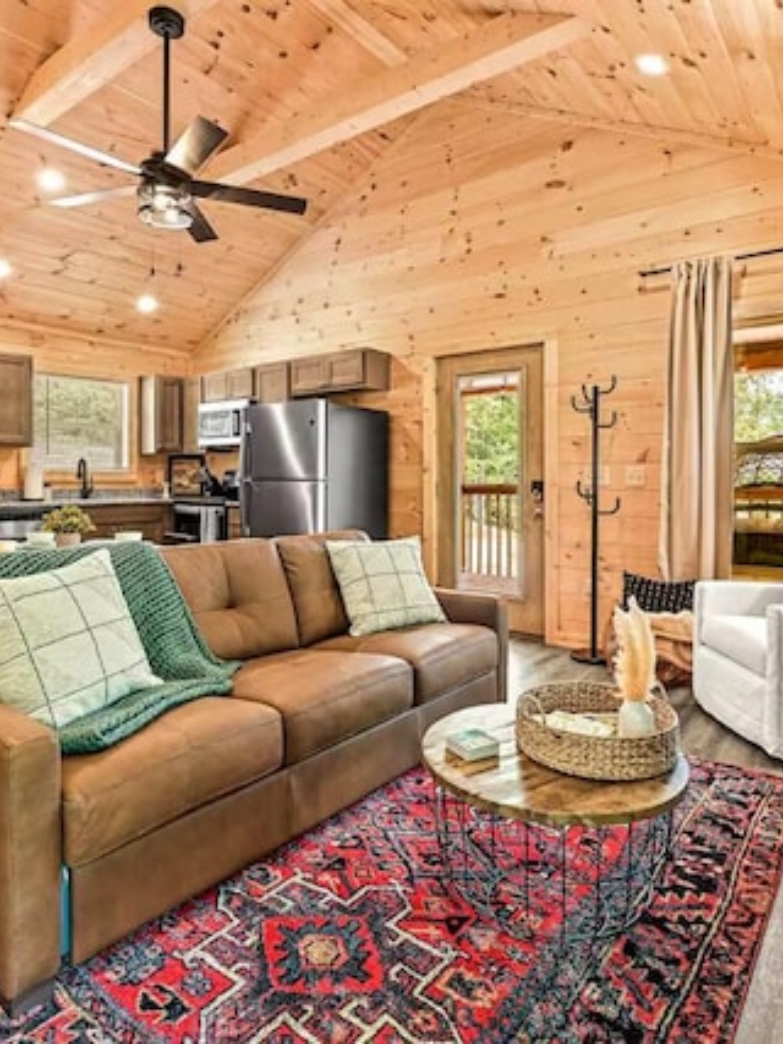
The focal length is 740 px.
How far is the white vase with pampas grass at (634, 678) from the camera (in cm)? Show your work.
Edges: (631, 600), (634, 738)
Real span ≈ 34.4 cm
Span in pixels = sqrt((634 - 631)^2 + (738 - 600)^2) = 138 px
Distance from the camera = focal length * real span / span in pixels = 740 * 34.4 / 138 = 184.5 cm
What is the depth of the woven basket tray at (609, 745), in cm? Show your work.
Edges: (516, 731), (679, 731)
Real span ≈ 38.7 cm
Span in pixels = 679 - 516 = 163 px
Distance from the camera = focal length * real span / span in pixels = 740 * 38.7 / 163 = 175.7 cm
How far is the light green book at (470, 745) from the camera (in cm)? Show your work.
Edges: (446, 745), (500, 745)
Real span ≈ 13.6 cm
Span in pixels = 500 - 446 = 54 px
Distance from the camera = focal length * real span / span in pixels = 740 * 13.6 / 54 = 186.4 cm
